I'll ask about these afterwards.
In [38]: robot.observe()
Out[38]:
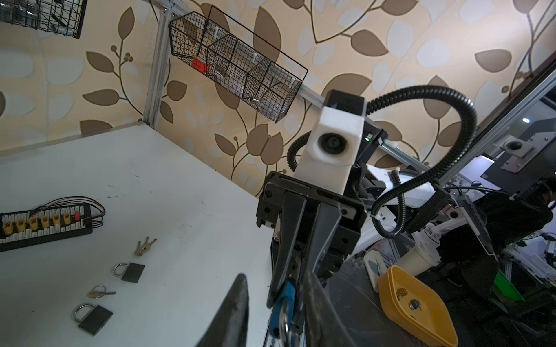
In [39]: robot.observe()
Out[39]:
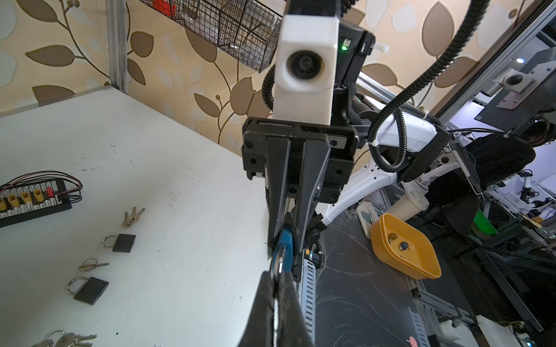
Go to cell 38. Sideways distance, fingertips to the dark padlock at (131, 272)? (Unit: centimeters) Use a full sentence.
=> Laterally, the dark padlock at (131, 272) lies away from the gripper tips by 29.1 centimeters to the left.
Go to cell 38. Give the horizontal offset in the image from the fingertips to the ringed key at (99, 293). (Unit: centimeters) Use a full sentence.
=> Measured sideways from the fingers, the position of the ringed key at (99, 293) is 31.9 centimeters to the left.
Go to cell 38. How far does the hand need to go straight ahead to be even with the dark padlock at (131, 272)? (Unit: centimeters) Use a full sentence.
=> Looking down the gripper's axis, the fingertips are behind the dark padlock at (131, 272) by 20.6 centimeters.
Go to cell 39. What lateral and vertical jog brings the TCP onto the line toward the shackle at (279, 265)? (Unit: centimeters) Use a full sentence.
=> For the TCP to aim directly at the shackle at (279, 265), the required in-plane correction is 0.2 centimeters to the right and 0.5 centimeters up.
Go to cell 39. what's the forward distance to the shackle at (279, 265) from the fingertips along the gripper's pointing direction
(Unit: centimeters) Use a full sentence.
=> Projected onto the approach axis, the distance from the fingertips to the shackle at (279, 265) comes to 0.7 centimeters.
